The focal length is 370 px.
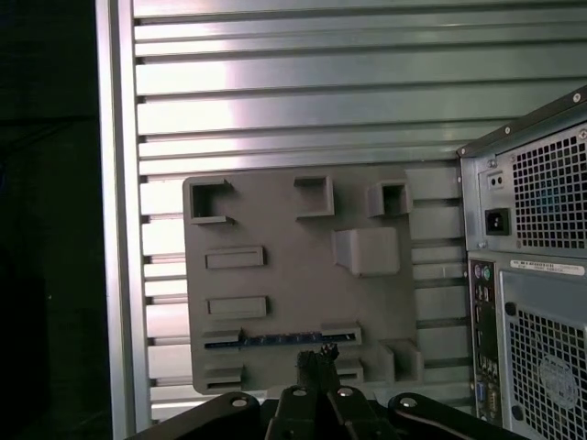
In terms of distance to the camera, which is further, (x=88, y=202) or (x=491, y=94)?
(x=88, y=202)

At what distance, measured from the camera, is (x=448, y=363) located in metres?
0.358

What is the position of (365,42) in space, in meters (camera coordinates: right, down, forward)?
(0.074, -0.185, 0.366)

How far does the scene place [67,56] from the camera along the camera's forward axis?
117.8 cm

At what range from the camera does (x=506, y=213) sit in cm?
30.6

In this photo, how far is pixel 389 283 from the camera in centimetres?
35.3

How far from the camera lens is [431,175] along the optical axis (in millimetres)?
363

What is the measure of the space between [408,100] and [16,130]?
1282 mm

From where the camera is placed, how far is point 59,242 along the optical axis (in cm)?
113.1

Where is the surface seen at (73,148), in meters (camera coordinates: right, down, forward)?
(-0.693, -0.245, 1.144)

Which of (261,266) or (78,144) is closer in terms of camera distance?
(261,266)

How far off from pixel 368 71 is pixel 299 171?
0.411ft

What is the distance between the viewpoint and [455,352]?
357 mm

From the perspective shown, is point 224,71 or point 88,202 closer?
point 224,71

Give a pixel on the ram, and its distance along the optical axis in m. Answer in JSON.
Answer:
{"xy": [274, 340], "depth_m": 0.335}

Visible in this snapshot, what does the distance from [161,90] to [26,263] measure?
1.071 metres

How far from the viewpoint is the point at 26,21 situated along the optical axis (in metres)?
1.193

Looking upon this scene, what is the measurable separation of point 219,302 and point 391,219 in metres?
0.183
